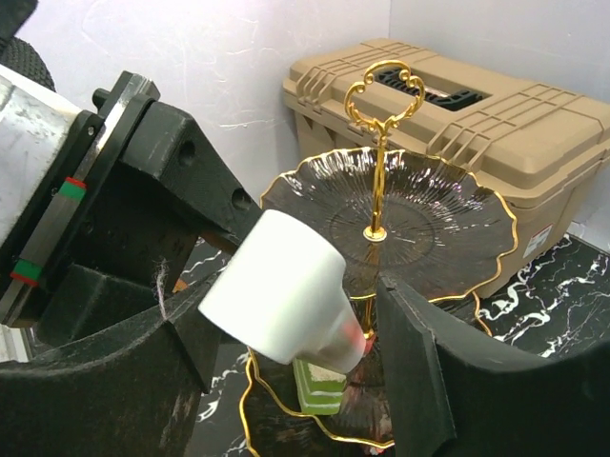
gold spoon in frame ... NO
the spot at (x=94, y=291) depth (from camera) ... 10.8 centimetres
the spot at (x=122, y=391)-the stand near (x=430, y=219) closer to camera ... the spot at (x=122, y=391)
